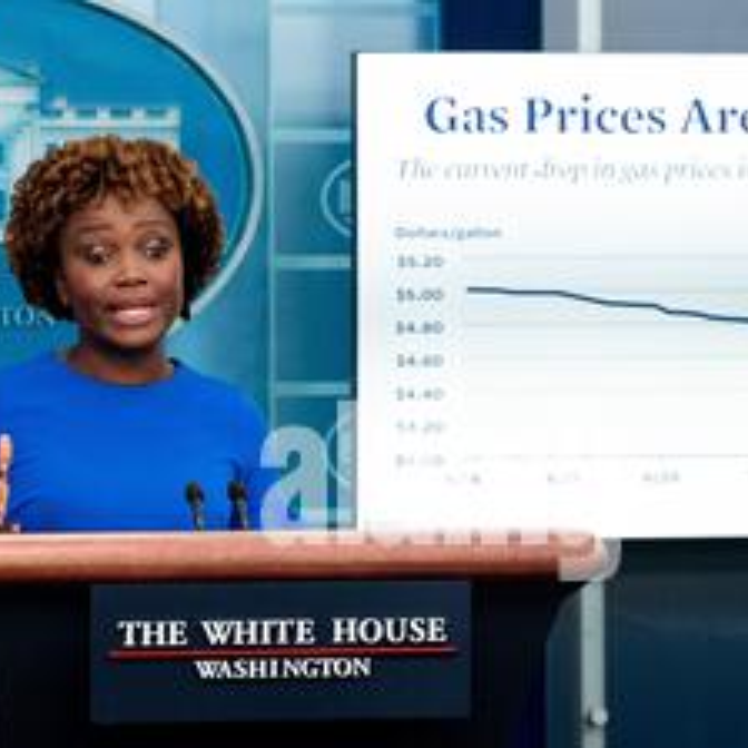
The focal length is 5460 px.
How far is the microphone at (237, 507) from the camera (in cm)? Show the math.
Edge pixels: (237, 478), (240, 530)
Physical size across the view: about 5.7 cm
Apparent size = sqrt((240 - 237)^2 + (530 - 478)^2) = 52 px
Distance from the camera = focal length * physical size / apparent size = 5460 * 5.7 / 52 = 598.5 cm
